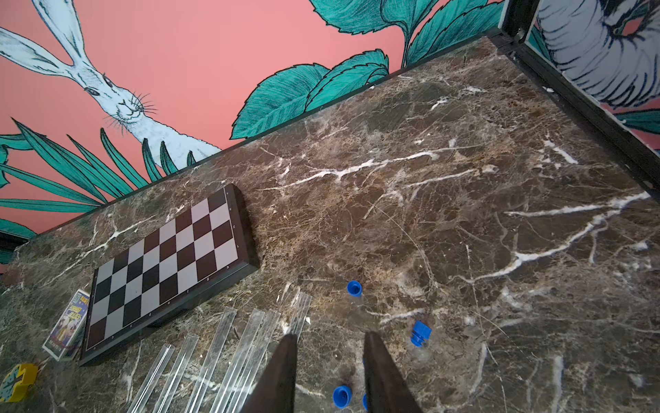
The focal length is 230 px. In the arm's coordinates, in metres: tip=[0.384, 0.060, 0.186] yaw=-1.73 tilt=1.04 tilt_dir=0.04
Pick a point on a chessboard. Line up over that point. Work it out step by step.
Chessboard: pixel (196, 255)
Where the gripper would land: (381, 355)
Gap right in the picture ≈ -0.248 m
Gap up in the picture ≈ 0.115 m
Picture right, in the arm's axes = (cos(yaw), sin(yaw)) = (cos(-1.73), sin(-1.73)) = (-0.159, -0.987)
Picture up, in the arm's axes = (-sin(yaw), cos(yaw)) = (0.987, -0.159)
Move = gap right * picture right + gap up * picture up = -0.248 * (-0.159, -0.987) + 0.115 * (0.987, -0.159) = (0.153, 0.226) m
New position = tip + move = (0.384, 0.060) + (0.153, 0.226) = (0.537, 0.286) m
Distance to move = sqrt(0.153^2 + 0.226^2) = 0.273 m
Already lined up (within 0.02 m)? 0.273 >= 0.02, so no
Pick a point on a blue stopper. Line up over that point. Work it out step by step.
Blue stopper: pixel (342, 393)
Where the gripper would land: (381, 355)
Gap right in the picture ≈ -0.040 m
Gap up in the picture ≈ -0.030 m
Picture right, in the arm's axes = (cos(yaw), sin(yaw)) = (cos(-1.73), sin(-1.73)) = (-0.159, -0.987)
Picture up, in the arm's axes = (-sin(yaw), cos(yaw)) = (0.987, -0.159)
Move = gap right * picture right + gap up * picture up = -0.040 * (-0.159, -0.987) + (-0.030) * (0.987, -0.159) = (-0.023, 0.044) m
New position = tip + move = (0.384, 0.060) + (-0.023, 0.044) = (0.361, 0.104) m
Distance to move = sqrt((-0.023)^2 + 0.044^2) = 0.050 m
Already lined up (within 0.02 m)? 0.050 >= 0.02, so no
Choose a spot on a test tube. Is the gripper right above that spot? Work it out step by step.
Test tube: pixel (168, 349)
Where the gripper would land: (381, 355)
Gap right in the picture ≈ -0.290 m
Gap up in the picture ≈ 0.006 m
Picture right, in the arm's axes = (cos(yaw), sin(yaw)) = (cos(-1.73), sin(-1.73)) = (-0.159, -0.987)
Picture up, in the arm's axes = (-sin(yaw), cos(yaw)) = (0.987, -0.159)
Move = gap right * picture right + gap up * picture up = -0.290 * (-0.159, -0.987) + 0.006 * (0.987, -0.159) = (0.052, 0.285) m
New position = tip + move = (0.384, 0.060) + (0.052, 0.285) = (0.436, 0.345) m
Distance to move = sqrt(0.052^2 + 0.285^2) = 0.290 m
Lined up (within 0.02 m)? 0.290 >= 0.02, so no
